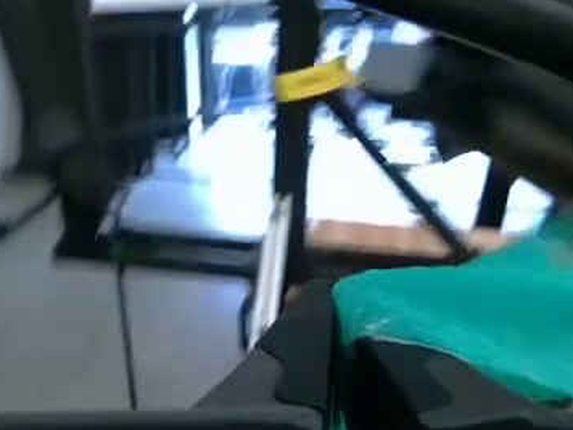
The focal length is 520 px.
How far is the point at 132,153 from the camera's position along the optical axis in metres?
2.72

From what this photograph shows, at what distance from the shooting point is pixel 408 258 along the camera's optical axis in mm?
614

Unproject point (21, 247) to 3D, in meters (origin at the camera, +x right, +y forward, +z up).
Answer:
(-1.096, 2.144, -0.134)

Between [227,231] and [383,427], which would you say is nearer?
[383,427]

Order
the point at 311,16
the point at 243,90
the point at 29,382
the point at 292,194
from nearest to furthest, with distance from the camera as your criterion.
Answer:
the point at 311,16 < the point at 292,194 < the point at 29,382 < the point at 243,90

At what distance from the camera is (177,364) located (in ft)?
5.02

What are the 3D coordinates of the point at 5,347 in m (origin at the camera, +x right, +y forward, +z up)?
(-0.862, 1.587, -0.405)

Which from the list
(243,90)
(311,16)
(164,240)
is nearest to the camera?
(311,16)

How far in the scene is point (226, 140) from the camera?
3.32m

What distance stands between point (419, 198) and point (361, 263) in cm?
12.0

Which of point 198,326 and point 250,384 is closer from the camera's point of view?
point 250,384

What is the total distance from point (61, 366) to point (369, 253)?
123.7 centimetres

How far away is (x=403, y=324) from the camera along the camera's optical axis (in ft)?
0.27

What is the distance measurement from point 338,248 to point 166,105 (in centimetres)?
235.9

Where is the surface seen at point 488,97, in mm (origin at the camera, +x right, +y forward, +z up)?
(75, 193, 44)

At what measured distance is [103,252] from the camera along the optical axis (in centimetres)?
61.0

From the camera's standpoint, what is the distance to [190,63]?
2839 millimetres

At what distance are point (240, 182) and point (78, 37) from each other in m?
1.04

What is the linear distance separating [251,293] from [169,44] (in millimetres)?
2447

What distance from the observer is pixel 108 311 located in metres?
1.76

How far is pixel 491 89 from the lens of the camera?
192mm

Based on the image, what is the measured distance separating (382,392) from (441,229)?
0.49m

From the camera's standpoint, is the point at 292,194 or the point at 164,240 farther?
the point at 164,240
